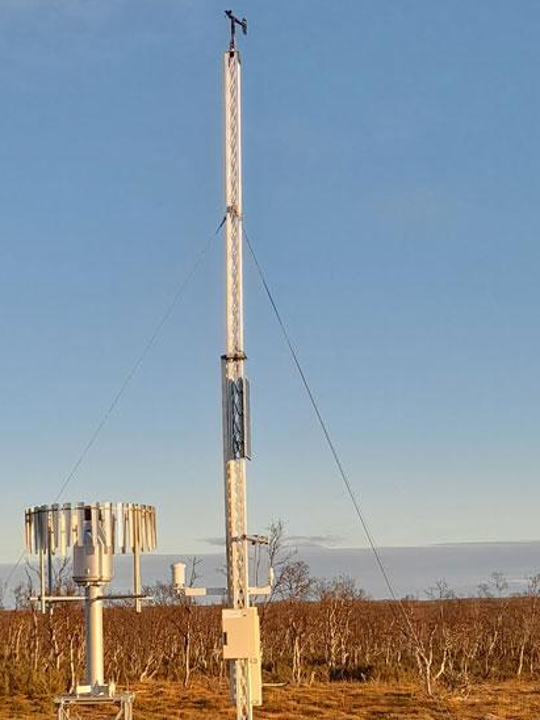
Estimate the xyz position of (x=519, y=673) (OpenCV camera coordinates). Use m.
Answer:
(10.44, 13.28, 43.66)

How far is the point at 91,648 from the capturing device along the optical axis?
46.6 ft

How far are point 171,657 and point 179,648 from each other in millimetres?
3869

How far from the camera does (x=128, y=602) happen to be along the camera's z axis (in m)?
15.0

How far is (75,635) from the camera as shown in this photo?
162 ft

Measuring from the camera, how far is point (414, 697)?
99.5 feet

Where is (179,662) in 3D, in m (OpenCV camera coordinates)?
(-4.38, 14.77, 49.05)

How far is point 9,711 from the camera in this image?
26.4 m

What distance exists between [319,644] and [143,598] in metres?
45.5

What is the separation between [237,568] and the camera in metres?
17.8

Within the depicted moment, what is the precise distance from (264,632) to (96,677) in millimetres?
45928

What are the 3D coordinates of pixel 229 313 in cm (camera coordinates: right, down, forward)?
(-75, -73, 1856)

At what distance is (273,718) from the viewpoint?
82.9 ft

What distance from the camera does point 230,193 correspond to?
18.9 m

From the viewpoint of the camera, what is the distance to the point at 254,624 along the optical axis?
1757cm
